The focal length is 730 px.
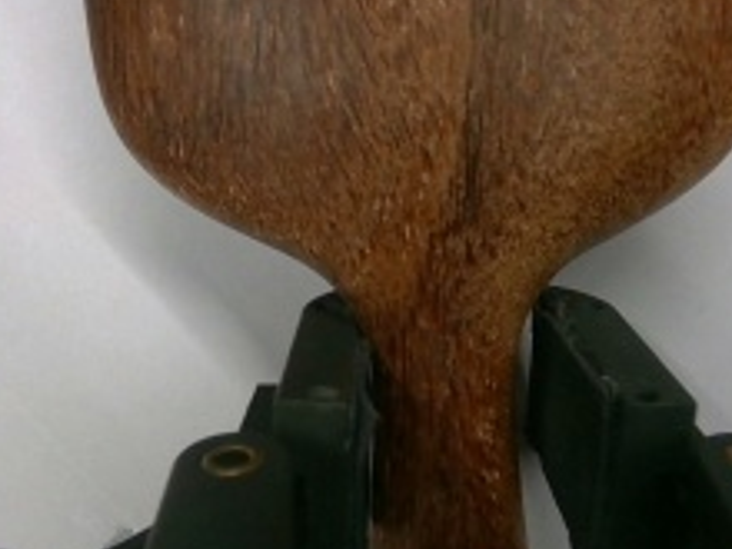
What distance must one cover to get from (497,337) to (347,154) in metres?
0.02

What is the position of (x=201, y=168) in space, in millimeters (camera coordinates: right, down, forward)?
(-16, -11, 73)

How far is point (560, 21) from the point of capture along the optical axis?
0.07m

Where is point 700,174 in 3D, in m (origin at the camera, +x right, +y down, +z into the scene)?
(0.034, -0.010, 0.073)

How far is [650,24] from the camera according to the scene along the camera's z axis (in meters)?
0.07

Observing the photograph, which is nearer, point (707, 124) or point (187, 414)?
point (707, 124)

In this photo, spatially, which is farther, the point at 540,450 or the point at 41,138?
the point at 41,138

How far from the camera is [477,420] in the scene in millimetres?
75

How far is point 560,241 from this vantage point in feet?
0.24

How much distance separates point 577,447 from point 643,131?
0.03 m

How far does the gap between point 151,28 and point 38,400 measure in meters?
0.07

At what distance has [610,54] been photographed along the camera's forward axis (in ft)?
0.23

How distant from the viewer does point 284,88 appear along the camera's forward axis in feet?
0.23

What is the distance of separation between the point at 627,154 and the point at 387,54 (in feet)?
0.08

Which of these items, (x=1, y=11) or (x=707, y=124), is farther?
(x=1, y=11)

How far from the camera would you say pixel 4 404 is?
11.0 cm

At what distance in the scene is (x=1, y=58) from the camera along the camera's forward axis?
11.8cm

